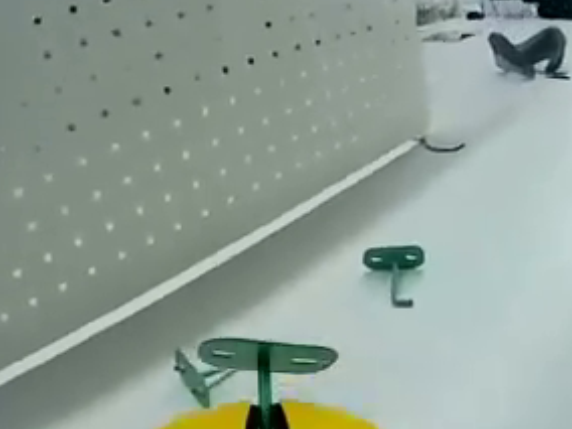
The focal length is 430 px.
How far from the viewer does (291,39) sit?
0.35 meters

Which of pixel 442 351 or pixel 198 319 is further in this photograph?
pixel 198 319

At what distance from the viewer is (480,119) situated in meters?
0.54

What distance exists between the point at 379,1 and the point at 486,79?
0.42 metres

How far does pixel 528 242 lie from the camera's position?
29.2 cm

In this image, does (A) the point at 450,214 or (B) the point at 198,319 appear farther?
(A) the point at 450,214

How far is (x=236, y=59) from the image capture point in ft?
1.06

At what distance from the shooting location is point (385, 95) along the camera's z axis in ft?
1.46

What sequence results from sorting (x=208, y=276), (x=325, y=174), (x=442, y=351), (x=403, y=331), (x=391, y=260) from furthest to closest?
(x=325, y=174) > (x=208, y=276) > (x=391, y=260) > (x=403, y=331) > (x=442, y=351)

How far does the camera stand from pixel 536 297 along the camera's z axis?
0.24m

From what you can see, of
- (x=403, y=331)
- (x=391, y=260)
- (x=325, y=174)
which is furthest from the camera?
(x=325, y=174)

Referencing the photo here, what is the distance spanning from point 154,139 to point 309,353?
22.2 cm

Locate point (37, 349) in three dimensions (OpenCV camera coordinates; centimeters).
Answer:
(-18.8, 10.5, 27.4)

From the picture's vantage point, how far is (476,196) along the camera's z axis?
0.37 m

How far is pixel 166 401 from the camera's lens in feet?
0.77

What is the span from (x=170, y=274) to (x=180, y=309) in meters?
0.03

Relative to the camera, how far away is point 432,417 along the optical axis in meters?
0.19

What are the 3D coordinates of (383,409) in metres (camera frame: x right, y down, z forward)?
(0.052, 0.102, 0.203)

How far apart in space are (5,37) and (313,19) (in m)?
0.26

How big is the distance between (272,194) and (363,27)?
196mm

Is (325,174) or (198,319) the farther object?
(325,174)

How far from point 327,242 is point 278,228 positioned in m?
0.06

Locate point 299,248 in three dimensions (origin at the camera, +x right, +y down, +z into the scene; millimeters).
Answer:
(11, 29, 358)
